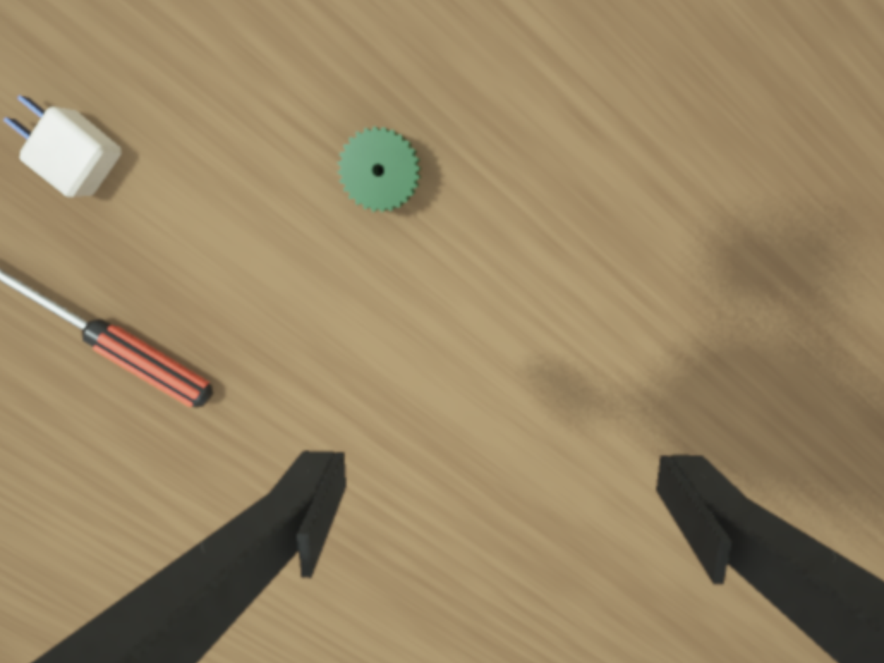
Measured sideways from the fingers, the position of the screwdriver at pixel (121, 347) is 18.8 cm to the left.
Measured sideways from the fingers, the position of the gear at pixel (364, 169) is 5.6 cm to the left.
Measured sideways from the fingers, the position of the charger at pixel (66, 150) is 19.3 cm to the left.
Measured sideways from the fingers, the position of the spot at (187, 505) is 17.6 cm to the left.
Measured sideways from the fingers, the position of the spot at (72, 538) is 25.1 cm to the left.
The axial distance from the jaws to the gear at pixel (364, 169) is 13.7 cm.
